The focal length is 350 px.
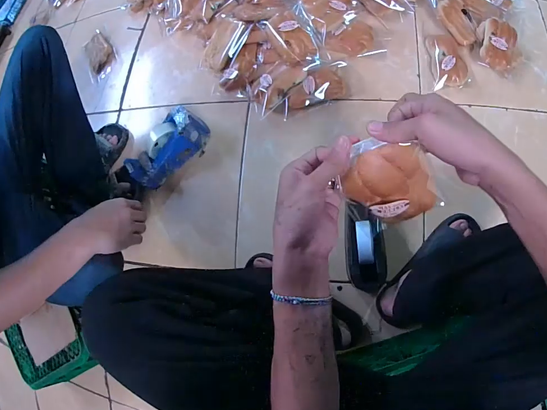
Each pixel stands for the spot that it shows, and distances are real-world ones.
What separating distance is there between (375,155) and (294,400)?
0.884ft

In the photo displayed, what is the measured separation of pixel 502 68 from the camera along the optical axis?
62.5 centimetres

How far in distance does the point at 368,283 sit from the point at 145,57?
32.99 inches

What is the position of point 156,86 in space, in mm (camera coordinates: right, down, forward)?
(-329, -306, 860)

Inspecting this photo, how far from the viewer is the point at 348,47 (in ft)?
2.434

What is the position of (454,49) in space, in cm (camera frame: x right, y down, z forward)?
(41.8, -37.6, 67.8)

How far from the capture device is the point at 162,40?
875mm

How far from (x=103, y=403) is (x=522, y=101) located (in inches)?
54.32

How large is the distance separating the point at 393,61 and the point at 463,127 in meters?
0.553

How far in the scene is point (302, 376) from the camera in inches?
12.81

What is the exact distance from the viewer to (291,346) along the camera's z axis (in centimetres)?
33.1

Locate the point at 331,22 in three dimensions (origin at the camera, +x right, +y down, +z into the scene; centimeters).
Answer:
(12.0, -43.6, 73.4)

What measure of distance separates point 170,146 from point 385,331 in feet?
1.999

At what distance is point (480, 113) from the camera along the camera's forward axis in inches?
26.11

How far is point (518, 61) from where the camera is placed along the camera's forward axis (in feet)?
2.074

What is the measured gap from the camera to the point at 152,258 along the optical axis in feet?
2.404

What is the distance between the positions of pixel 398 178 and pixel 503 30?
63.2 cm

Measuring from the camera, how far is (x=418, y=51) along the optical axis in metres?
0.714
